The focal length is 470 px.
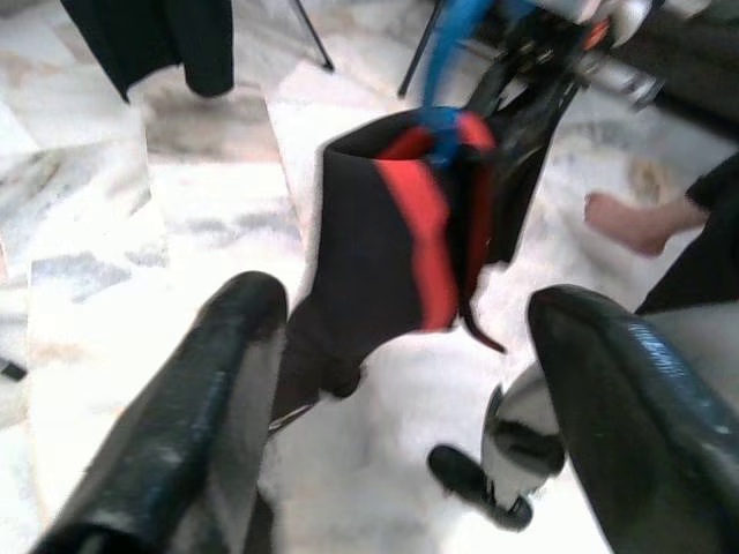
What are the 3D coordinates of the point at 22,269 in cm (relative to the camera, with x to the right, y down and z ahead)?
(-69.2, -1.5, 91.9)

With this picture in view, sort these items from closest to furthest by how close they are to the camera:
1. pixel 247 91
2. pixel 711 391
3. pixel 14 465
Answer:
pixel 711 391, pixel 14 465, pixel 247 91

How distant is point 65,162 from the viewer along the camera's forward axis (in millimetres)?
1057

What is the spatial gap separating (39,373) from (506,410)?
802mm

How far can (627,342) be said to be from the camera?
70 millimetres

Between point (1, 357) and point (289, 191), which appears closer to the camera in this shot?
point (1, 357)

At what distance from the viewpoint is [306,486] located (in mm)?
785

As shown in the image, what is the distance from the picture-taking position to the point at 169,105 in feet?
3.845

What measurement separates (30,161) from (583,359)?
4.244ft

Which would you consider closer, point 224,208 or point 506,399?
point 506,399

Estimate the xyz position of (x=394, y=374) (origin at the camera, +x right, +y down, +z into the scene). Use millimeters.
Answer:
(40, 188, 904)

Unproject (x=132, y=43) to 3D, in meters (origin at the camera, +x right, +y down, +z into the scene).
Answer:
(-0.489, -0.474, 0.944)

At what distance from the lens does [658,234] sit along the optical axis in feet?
2.998

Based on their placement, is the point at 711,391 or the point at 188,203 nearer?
the point at 711,391

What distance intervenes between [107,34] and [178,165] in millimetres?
285

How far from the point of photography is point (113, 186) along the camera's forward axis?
1036 millimetres

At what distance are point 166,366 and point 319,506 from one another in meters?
0.796

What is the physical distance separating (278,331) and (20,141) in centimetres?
130.7

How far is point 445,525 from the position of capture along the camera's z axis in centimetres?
78.8

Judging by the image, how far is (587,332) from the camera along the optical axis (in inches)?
3.11

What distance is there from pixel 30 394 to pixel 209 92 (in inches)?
27.98

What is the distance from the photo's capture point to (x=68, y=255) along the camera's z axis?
94.1 cm

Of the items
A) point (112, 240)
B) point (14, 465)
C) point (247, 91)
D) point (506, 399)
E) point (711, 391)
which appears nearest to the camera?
point (711, 391)
